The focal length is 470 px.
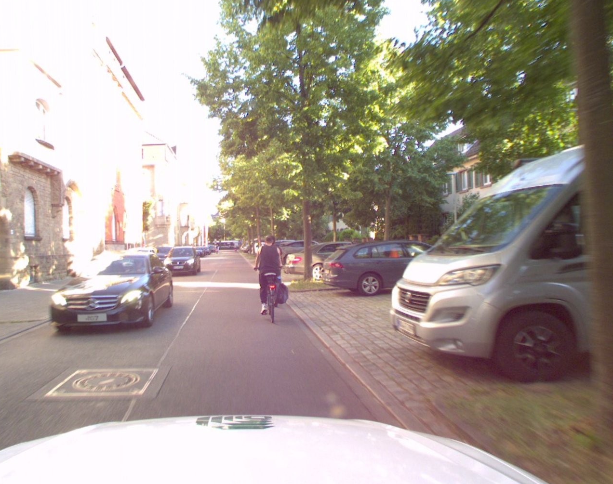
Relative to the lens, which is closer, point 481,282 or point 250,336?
point 481,282

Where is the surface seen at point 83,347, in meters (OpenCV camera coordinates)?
(-3.41, 1.60, 6.66)

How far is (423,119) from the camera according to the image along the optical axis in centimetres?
520

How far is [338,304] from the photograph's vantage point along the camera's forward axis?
37.3 ft

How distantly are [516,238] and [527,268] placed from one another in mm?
326

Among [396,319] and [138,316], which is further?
[138,316]

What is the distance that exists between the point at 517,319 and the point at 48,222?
19360mm

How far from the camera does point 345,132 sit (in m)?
15.7

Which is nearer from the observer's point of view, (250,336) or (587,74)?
(587,74)

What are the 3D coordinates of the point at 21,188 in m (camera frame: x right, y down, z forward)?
(-11.03, -2.05, 16.45)

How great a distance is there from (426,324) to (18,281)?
15.9 m

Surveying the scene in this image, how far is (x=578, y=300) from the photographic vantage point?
17.1 feet

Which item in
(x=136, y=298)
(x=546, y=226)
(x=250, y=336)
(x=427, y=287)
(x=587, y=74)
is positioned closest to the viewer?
(x=587, y=74)

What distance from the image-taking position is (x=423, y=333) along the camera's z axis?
541 cm

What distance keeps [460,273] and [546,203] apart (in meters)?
2.62

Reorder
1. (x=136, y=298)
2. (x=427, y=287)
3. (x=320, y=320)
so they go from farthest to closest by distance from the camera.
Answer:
1. (x=320, y=320)
2. (x=136, y=298)
3. (x=427, y=287)

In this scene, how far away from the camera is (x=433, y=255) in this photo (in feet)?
19.9

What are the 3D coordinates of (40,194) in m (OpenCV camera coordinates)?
(-11.32, -2.00, 18.22)

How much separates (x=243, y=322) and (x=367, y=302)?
3529 millimetres

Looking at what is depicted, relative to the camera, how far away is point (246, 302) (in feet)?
40.5

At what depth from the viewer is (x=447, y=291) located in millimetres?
5261

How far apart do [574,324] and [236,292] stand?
36.5ft

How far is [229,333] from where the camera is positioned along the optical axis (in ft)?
25.9
